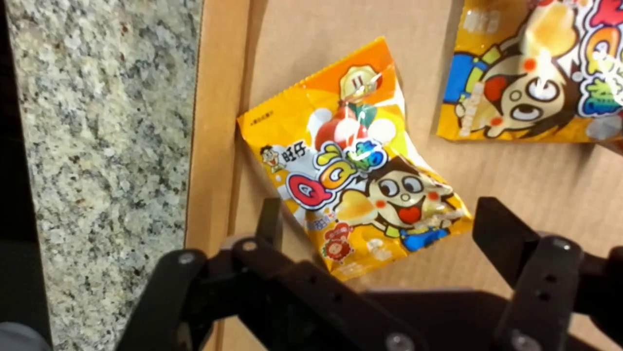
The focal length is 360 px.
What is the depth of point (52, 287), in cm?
26.2
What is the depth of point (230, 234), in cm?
22.5
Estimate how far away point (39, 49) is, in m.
0.21
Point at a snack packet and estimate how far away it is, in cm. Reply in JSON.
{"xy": [351, 165], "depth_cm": 19.1}
